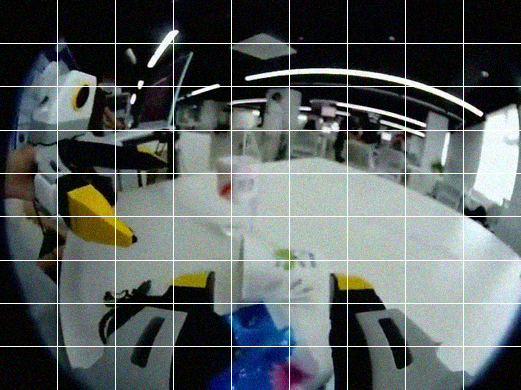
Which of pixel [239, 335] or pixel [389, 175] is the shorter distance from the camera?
pixel [239, 335]
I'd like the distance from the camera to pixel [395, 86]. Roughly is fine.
about 2993 mm
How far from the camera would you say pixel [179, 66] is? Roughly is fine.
about 351 mm
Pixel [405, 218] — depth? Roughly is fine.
about 371 mm
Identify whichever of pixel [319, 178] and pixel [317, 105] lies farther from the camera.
pixel [317, 105]
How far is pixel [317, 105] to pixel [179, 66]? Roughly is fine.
about 3324 mm
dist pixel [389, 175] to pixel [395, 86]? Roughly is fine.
about 3174 mm
